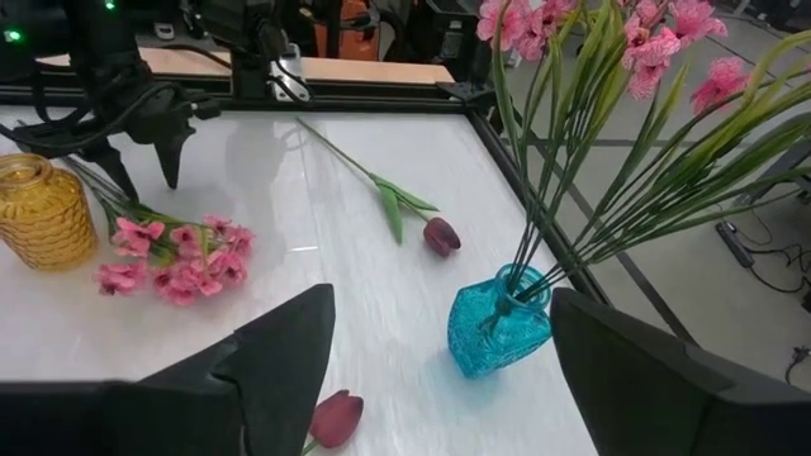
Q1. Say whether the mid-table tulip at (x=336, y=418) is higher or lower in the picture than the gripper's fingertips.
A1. lower

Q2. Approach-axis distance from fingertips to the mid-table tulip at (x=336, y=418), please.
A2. 15.2 cm

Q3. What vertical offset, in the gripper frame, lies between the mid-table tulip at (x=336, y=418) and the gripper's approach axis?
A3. 19.7 cm down

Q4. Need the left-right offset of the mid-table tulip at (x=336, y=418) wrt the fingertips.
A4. 6.7 cm left

